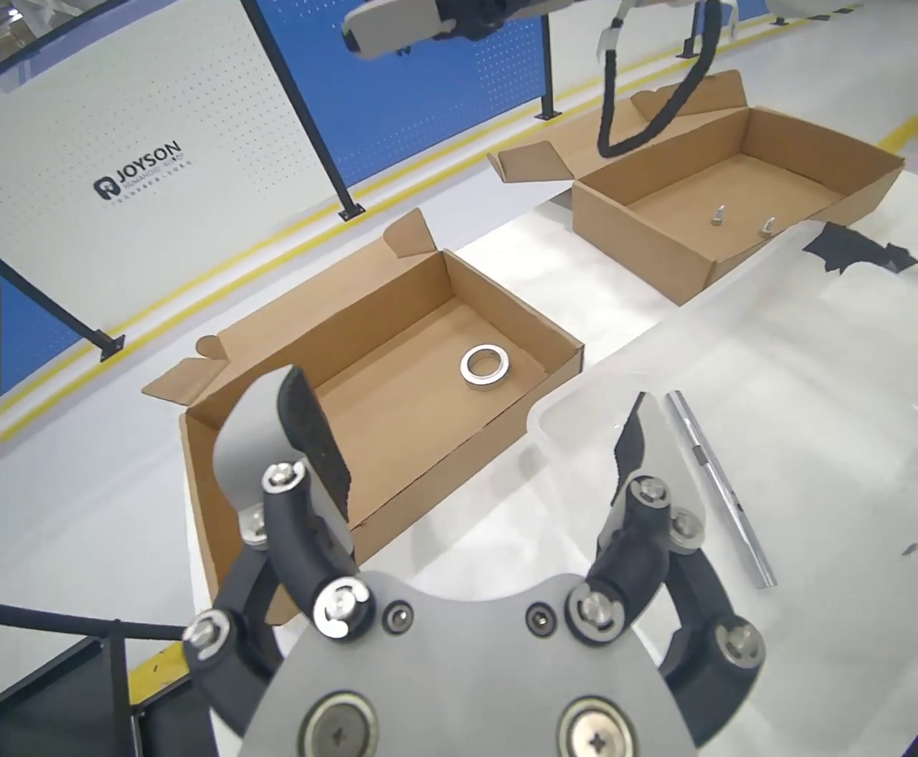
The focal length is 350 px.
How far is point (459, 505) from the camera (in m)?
0.290
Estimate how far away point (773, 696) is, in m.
0.173
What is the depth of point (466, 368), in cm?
36.0
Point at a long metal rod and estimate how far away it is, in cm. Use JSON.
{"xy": [703, 450], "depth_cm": 25.8}
